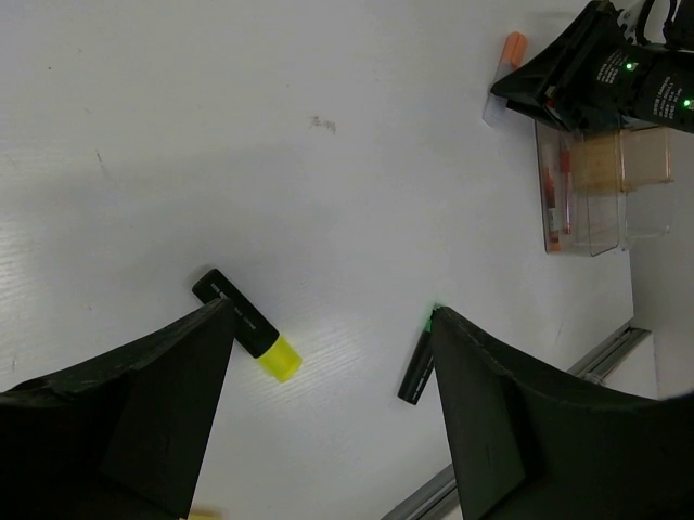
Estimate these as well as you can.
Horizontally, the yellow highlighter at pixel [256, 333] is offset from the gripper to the left.
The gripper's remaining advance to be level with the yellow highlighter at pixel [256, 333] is eight centimetres.
